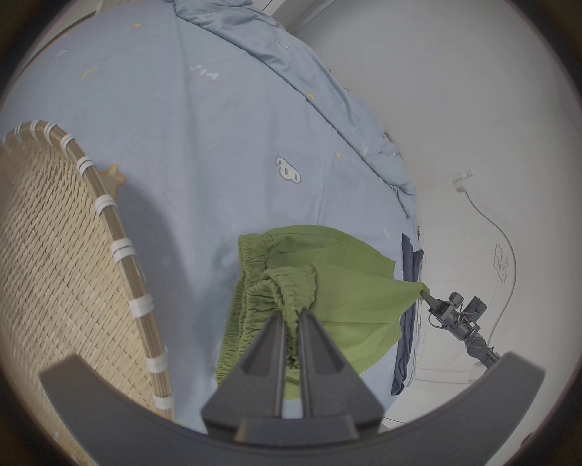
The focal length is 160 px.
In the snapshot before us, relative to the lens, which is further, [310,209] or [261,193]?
[310,209]

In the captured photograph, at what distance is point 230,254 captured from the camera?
0.505 feet

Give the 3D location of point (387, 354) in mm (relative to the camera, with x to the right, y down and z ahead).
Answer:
(307, 384, 367)

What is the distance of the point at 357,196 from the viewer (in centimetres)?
37.3

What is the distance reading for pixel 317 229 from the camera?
0.22 meters

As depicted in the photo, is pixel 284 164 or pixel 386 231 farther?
pixel 386 231

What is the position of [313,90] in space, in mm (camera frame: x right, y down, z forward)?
(62, -388, 332)

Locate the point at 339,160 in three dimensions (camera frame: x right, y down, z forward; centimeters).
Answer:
(11.9, -17.8, 35.3)

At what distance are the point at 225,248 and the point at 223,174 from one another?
3.27 inches

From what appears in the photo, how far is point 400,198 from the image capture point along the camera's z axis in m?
0.71

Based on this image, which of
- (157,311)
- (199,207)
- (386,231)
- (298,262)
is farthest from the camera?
(386,231)

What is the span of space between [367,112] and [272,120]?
21.58 inches

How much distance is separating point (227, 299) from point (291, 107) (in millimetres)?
363

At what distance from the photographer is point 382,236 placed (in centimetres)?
43.8

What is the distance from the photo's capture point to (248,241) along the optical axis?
14.5 cm

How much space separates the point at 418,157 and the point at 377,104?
26.63 inches

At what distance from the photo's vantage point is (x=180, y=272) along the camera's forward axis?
118 mm

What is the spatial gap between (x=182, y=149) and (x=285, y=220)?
0.15 metres

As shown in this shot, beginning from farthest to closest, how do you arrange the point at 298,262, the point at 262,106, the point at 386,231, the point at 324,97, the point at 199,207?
the point at 386,231, the point at 324,97, the point at 262,106, the point at 298,262, the point at 199,207

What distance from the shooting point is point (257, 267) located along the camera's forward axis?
0.466ft

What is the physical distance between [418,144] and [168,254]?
1937 millimetres

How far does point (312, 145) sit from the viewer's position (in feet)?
0.95

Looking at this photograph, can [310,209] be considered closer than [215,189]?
No
